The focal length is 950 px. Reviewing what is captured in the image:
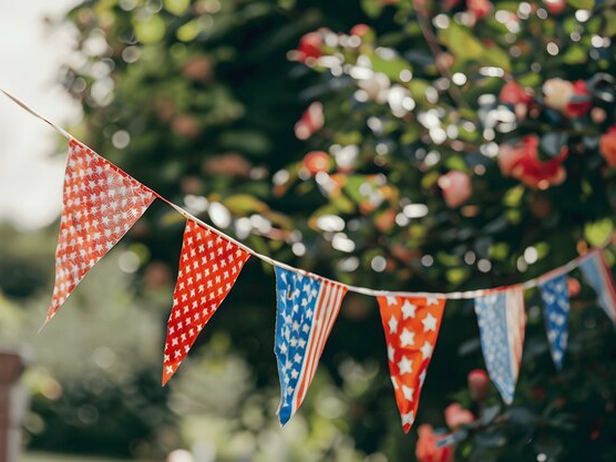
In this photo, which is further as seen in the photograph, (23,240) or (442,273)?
(23,240)

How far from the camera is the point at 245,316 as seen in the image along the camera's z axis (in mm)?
4294

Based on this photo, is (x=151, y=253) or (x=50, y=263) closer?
(x=151, y=253)

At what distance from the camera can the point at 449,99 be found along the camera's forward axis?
3.18 metres

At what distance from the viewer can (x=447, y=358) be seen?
3.67m

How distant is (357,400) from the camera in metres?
4.05

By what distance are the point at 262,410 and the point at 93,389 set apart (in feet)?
19.7

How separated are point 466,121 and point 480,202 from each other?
0.27m

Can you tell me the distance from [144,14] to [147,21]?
0.07 meters

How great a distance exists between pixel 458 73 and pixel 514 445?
1.14m

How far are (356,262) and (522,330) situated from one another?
2.58 feet

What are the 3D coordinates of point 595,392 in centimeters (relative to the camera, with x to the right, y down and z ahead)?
(83, 47, 276)

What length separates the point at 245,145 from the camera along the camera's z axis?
400cm

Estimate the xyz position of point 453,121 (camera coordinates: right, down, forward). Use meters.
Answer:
(0.46, -0.35, 3.02)

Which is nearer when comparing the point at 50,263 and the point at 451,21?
the point at 451,21

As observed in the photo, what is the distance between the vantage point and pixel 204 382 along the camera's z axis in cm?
1116

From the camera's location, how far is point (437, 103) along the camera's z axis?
305 cm

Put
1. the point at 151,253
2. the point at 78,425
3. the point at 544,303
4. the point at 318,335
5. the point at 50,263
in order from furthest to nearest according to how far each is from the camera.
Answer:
1. the point at 50,263
2. the point at 78,425
3. the point at 151,253
4. the point at 544,303
5. the point at 318,335

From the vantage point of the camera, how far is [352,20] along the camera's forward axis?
4.16m

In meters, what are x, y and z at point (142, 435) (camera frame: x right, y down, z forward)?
(-1.83, 2.27, 10.49)

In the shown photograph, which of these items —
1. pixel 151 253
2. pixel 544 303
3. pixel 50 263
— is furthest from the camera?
pixel 50 263

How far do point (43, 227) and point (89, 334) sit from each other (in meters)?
6.84

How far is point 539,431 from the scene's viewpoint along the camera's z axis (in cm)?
273
